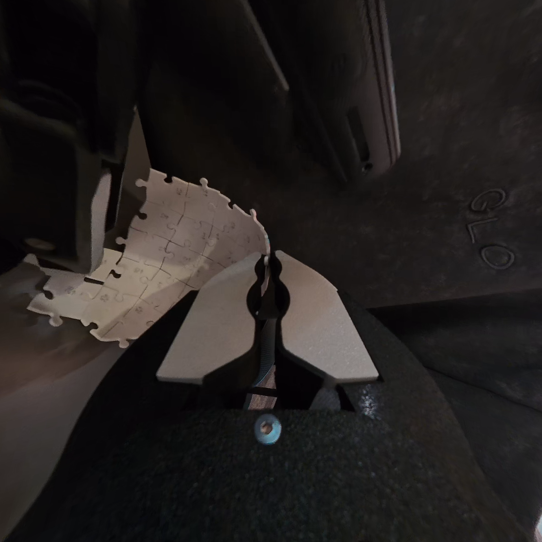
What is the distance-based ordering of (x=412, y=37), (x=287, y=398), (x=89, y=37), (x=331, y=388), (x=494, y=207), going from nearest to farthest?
(x=89, y=37), (x=331, y=388), (x=412, y=37), (x=494, y=207), (x=287, y=398)

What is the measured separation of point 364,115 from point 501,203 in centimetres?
19.8

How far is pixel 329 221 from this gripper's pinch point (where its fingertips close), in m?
0.103

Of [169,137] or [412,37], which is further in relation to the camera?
[169,137]

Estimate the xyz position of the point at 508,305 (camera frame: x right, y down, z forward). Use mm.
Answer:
(221, 32, 212)

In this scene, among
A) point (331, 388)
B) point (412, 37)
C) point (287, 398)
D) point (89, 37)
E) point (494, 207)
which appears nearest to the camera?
point (89, 37)

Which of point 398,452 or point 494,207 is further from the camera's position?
point 494,207

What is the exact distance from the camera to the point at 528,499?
18.4 centimetres

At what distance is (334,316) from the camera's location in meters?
0.082

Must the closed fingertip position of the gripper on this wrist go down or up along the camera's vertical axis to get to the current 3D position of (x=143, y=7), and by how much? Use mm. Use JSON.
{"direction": "up", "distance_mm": 35}

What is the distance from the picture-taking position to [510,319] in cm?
21.3

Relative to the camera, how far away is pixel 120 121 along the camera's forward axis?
0.149ft

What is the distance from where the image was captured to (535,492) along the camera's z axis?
185 mm

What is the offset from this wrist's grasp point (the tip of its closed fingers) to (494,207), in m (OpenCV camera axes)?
(0.180, -0.041, 0.039)

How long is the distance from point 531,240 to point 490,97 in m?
0.116

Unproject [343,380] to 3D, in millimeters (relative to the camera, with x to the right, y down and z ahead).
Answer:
(20, 30, 62)

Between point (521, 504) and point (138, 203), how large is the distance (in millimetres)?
398

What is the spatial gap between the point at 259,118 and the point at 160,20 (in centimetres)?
9.9

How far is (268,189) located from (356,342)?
0.180 m

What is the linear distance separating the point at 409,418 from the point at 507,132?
0.723 feet

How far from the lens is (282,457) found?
45 millimetres

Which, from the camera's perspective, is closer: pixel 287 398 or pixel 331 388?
pixel 331 388

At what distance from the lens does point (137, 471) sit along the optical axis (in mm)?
43

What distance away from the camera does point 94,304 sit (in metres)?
0.148

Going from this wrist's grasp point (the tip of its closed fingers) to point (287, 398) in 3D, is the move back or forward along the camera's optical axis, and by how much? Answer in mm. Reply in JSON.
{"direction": "forward", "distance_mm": 125}

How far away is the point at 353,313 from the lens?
3.30 inches

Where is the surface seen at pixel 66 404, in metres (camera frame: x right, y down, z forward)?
(-0.122, 0.080, 0.136)
